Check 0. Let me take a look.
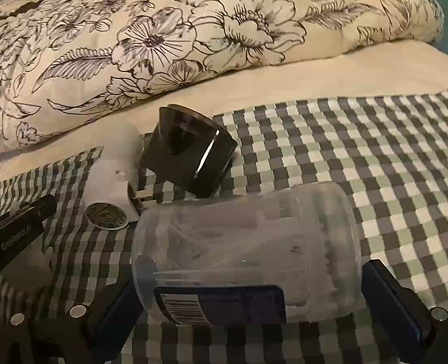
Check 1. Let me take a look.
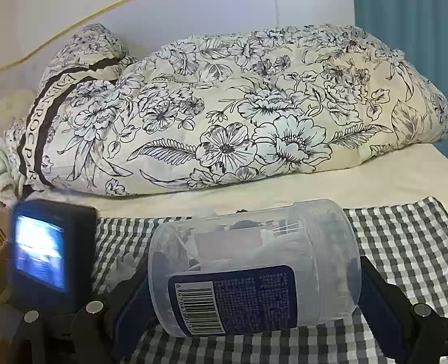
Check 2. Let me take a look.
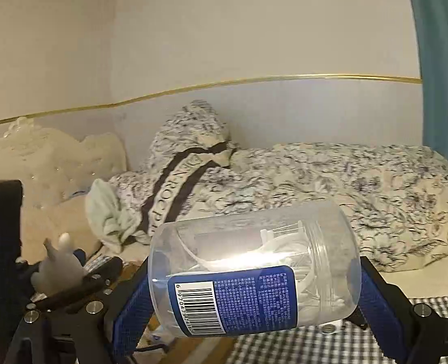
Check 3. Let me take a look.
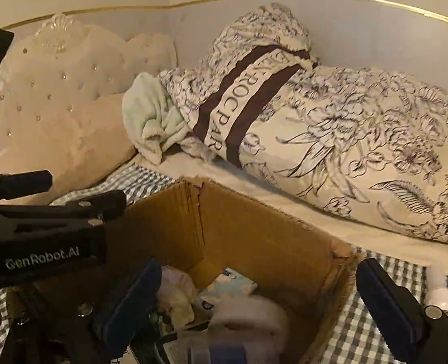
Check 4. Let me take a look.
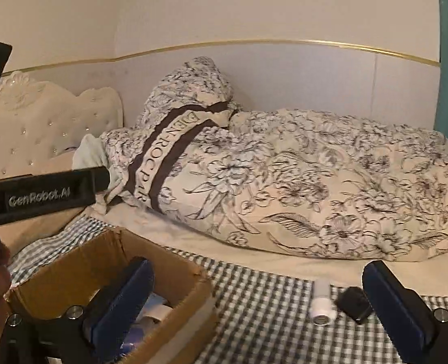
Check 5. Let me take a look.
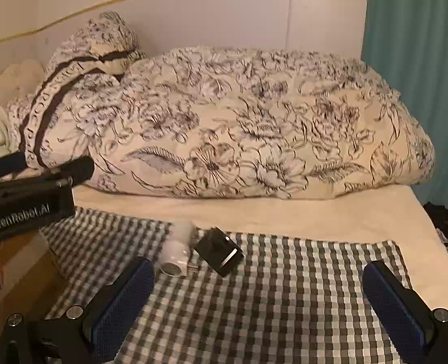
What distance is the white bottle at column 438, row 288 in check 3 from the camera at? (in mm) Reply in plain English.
Roughly 241 mm from the viewpoint.
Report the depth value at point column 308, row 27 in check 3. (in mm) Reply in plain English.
Its depth is about 993 mm.
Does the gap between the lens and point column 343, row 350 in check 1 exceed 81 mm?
Yes.
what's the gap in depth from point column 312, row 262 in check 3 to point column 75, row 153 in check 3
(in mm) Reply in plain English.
It's 317 mm farther away.
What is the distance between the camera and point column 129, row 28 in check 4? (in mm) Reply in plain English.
Maybe 1485 mm.
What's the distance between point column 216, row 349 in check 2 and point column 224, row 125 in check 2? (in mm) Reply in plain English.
977 mm or so.
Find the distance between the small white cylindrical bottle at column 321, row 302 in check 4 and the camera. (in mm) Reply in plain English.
Approximately 380 mm.
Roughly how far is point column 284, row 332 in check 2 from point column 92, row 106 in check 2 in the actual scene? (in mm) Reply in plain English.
Somewhere around 1872 mm.
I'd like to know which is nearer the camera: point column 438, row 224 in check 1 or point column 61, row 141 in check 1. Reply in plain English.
Point column 438, row 224 in check 1 is closer to the camera.
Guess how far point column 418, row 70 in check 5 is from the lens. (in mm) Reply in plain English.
It's roughly 842 mm from the lens.
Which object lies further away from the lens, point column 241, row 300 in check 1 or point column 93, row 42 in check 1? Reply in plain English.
That would be point column 93, row 42 in check 1.
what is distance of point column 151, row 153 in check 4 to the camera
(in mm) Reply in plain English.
Roughly 654 mm from the viewpoint.
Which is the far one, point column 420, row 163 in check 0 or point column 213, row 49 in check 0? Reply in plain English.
It's point column 213, row 49 in check 0.
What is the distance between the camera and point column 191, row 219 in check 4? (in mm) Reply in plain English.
Looks like 609 mm.
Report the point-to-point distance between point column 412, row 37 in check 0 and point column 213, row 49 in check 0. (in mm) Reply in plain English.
About 358 mm apart.
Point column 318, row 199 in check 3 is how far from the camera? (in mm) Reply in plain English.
It's 442 mm away.
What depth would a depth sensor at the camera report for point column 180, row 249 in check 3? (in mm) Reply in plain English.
About 339 mm from the camera.
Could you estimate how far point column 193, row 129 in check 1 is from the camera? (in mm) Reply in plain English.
442 mm, roughly.
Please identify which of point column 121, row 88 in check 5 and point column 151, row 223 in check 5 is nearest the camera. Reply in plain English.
That would be point column 151, row 223 in check 5.
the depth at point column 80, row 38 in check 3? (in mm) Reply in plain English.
I'd estimate 1024 mm.
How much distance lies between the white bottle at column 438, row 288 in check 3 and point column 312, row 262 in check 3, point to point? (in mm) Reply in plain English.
Looks like 237 mm.
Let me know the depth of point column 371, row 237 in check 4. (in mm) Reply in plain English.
It's roughly 474 mm from the lens.
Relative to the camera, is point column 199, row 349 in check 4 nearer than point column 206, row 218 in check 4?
Yes.
